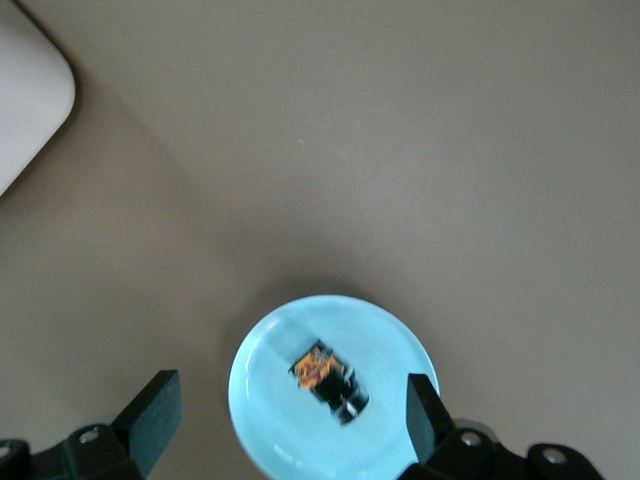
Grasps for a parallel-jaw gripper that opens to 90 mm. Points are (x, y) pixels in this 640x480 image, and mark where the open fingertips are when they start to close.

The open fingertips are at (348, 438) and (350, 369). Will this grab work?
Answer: No

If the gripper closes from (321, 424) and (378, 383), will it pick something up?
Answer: Yes

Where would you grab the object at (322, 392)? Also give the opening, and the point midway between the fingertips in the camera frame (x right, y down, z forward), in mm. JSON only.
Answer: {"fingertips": [[311, 403], [358, 361]], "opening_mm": 56, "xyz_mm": [10, 122, 334]}

